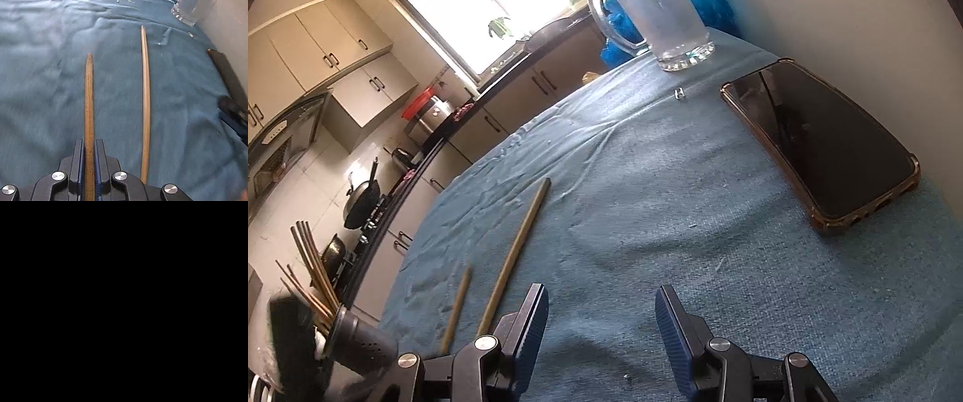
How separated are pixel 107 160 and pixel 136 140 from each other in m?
0.058

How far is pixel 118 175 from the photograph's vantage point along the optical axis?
79 millimetres

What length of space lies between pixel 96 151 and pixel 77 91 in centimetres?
7.0

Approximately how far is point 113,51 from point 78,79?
0.067 metres

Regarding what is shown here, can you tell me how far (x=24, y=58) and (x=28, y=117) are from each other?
70 millimetres

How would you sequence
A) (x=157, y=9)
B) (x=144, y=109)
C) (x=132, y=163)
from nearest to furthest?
(x=132, y=163) < (x=144, y=109) < (x=157, y=9)

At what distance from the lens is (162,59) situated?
23.5 cm

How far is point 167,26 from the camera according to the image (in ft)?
1.023

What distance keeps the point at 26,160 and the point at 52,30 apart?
6.46 inches

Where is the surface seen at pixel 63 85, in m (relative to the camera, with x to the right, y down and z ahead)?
(-0.057, -0.015, 0.147)

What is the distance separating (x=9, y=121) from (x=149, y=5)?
15.29 inches

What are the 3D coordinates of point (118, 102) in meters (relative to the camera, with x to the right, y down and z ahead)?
(-0.005, 0.002, 0.163)

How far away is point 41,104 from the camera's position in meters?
0.128

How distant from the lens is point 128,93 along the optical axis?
0.174m

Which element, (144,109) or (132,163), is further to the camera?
(144,109)

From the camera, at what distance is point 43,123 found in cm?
12.1

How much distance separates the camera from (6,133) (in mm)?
102

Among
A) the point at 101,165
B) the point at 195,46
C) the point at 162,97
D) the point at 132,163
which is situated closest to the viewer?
the point at 101,165

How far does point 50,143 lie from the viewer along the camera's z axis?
4.54 inches

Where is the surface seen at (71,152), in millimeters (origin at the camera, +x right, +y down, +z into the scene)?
(-41, 42, 119)

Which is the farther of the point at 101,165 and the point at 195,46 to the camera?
the point at 195,46

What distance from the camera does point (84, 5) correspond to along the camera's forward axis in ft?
0.798

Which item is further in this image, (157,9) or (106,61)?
(157,9)
